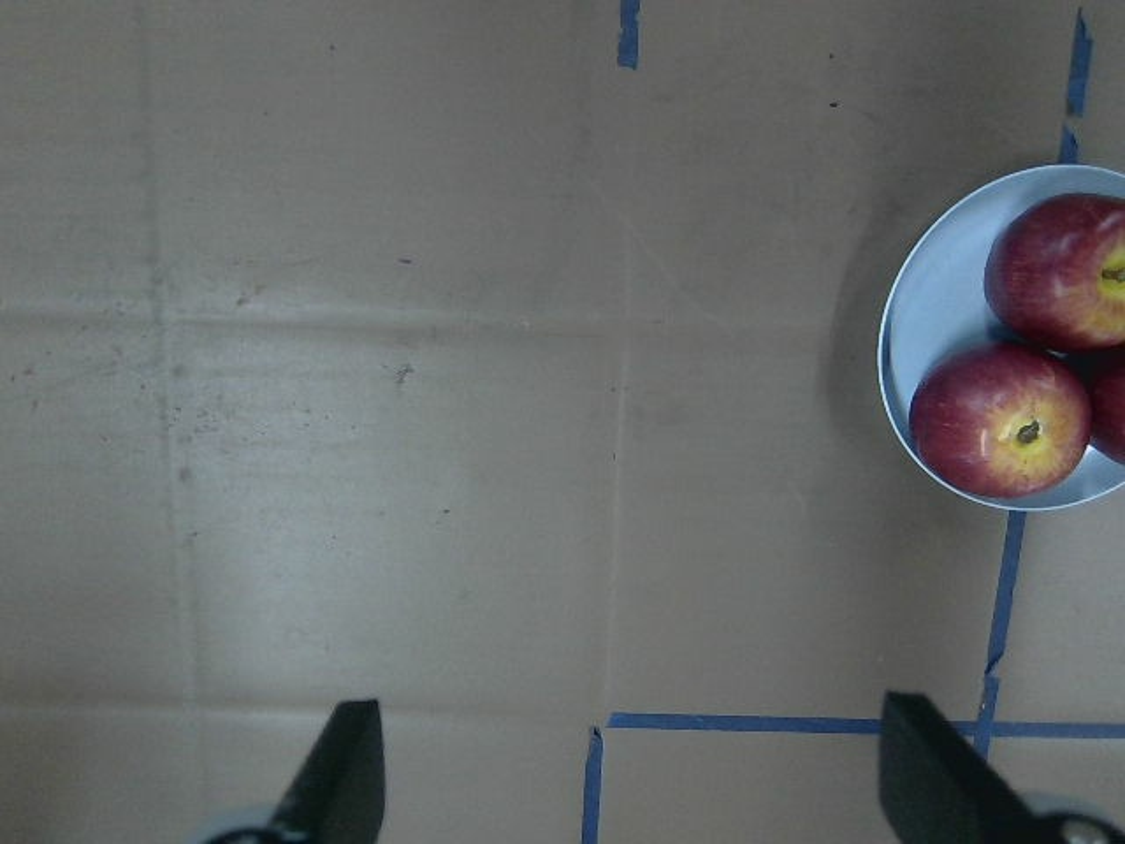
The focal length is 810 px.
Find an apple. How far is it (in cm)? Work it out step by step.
Location: (1002, 412)
Edges: (977, 349), (1025, 494)
Apparent span = sqrt((1025 - 977)^2 + (494 - 349)^2) = 153 px
Physical span: about 7.5 cm
Depth = focal length * physical span / apparent span = 810 * 7.5 / 153 = 39.7 cm
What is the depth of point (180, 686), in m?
0.488
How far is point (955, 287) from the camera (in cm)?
43.9
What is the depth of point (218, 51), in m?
0.419
